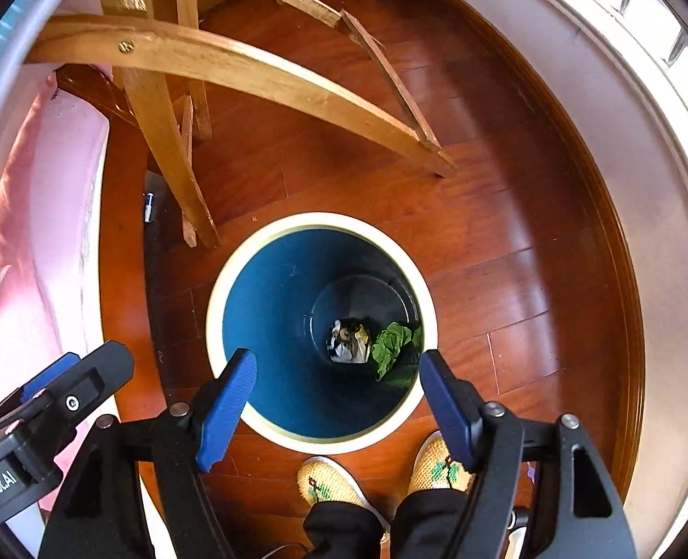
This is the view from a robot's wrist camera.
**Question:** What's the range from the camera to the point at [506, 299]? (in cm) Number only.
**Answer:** 43.0

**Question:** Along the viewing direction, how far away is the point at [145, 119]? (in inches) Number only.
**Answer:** 7.1

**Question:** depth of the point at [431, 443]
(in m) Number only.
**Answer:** 0.423

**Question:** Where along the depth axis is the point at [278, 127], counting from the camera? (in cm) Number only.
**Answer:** 56.1

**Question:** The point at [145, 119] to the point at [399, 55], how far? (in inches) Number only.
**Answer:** 24.0

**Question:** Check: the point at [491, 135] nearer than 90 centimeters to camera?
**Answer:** yes

